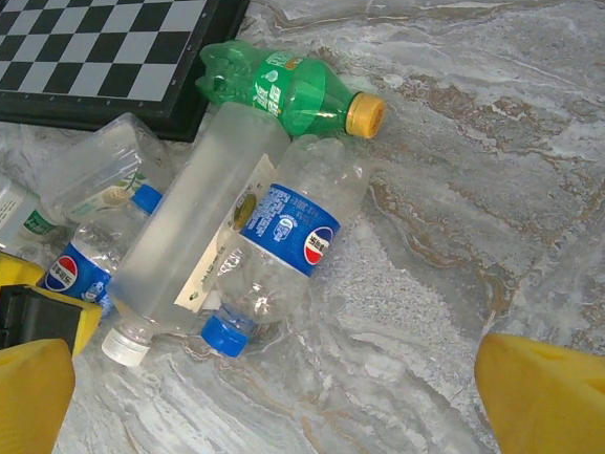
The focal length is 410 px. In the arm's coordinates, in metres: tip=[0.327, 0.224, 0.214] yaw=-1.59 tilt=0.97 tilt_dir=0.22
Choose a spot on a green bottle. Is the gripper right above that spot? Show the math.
Green bottle: pixel (285, 87)
Spot straight below the gripper: (377, 393)
Gap right in the image ~ -0.030 m
Gap up in the image ~ 0.202 m
Image right, in the arm's axes = (cos(yaw), sin(yaw)) = (cos(-1.59), sin(-1.59)) = (-0.019, -1.000)
Image up, in the arm's axes = (-sin(yaw), cos(yaw)) = (1.000, -0.019)
Move = gap right * image right + gap up * image up = -0.030 * (-0.019, -1.000) + 0.202 * (1.000, -0.019) = (0.203, 0.026) m
Goal = tip + move = (0.327, 0.224) + (0.203, 0.026) = (0.530, 0.250) m
Length of the move = sqrt(0.203**2 + 0.026**2) = 0.205 m
Lined up (within 0.02 m)? 0.205 >= 0.02, so no
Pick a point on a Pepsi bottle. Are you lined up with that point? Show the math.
Pepsi bottle: pixel (290, 228)
Spot straight below the gripper: (377, 393)
Gap right in the image ~ -0.033 m
Gap up in the image ~ 0.093 m
Image right, in the arm's axes = (cos(yaw), sin(yaw)) = (cos(-1.59), sin(-1.59)) = (-0.019, -1.000)
Image up, in the arm's axes = (-sin(yaw), cos(yaw)) = (1.000, -0.019)
Move = gap right * image right + gap up * image up = -0.033 * (-0.019, -1.000) + 0.093 * (1.000, -0.019) = (0.094, 0.031) m
Goal = tip + move = (0.327, 0.224) + (0.094, 0.031) = (0.421, 0.255) m
Length of the move = sqrt(0.094**2 + 0.031**2) = 0.099 m
Lined up (within 0.02 m)? 0.099 >= 0.02, so no
